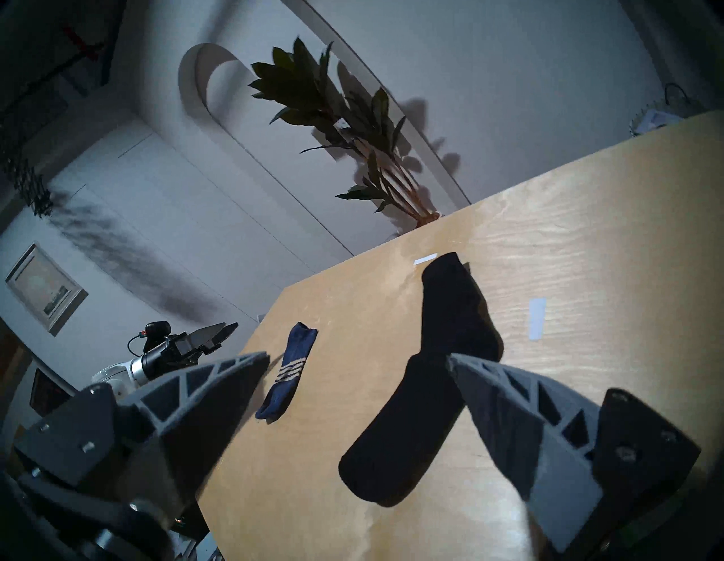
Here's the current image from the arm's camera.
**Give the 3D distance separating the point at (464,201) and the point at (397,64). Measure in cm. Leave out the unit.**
95

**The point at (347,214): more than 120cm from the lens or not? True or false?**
True

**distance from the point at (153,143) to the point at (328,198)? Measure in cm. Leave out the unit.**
168

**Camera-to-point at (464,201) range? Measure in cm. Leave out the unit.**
183

